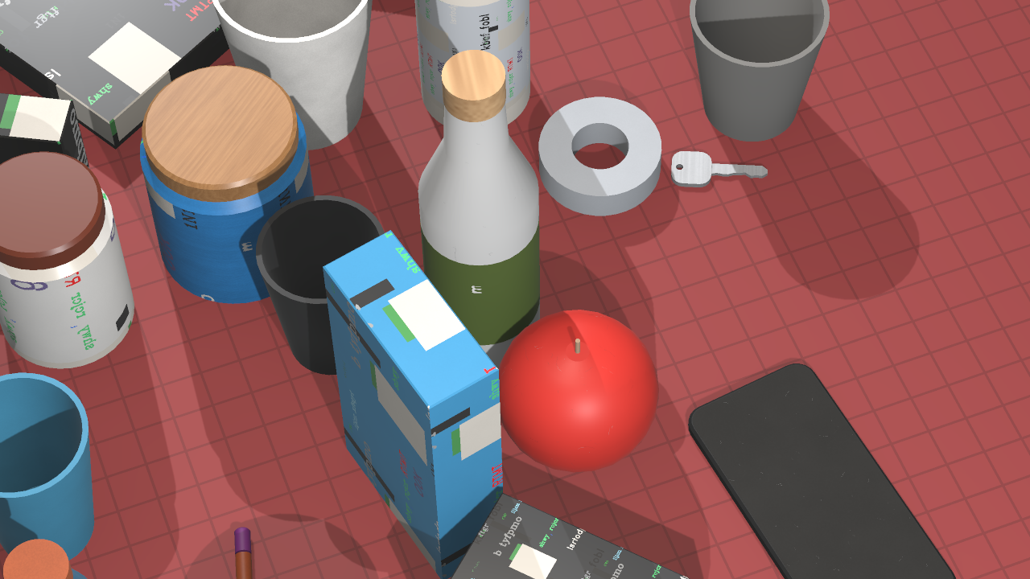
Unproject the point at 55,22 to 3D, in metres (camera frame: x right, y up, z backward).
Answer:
(-0.263, 0.154, -1.544)

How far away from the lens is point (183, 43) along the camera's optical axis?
153.4cm

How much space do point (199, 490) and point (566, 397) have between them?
0.673 ft

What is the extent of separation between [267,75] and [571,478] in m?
0.27

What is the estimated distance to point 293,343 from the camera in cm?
142.4

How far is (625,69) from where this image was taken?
1552 millimetres

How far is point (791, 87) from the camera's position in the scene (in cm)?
147.6

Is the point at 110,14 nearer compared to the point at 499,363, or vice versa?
the point at 499,363

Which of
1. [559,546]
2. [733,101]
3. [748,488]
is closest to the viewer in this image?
[559,546]

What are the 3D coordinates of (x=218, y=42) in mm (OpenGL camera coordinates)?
(-171, 142, -1549)

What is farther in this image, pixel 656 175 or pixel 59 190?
pixel 656 175

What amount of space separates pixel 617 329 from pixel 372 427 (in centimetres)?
13.6

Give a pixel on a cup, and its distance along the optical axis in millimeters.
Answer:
(38, 456), 1383 millimeters

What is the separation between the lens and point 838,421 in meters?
1.41

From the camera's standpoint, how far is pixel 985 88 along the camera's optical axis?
154.1 cm

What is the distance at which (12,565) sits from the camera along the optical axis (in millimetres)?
1226

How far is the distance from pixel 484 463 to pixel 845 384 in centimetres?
23.5

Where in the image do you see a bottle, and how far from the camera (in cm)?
(481,209), 131.1 cm

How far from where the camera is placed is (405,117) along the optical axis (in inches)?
60.43
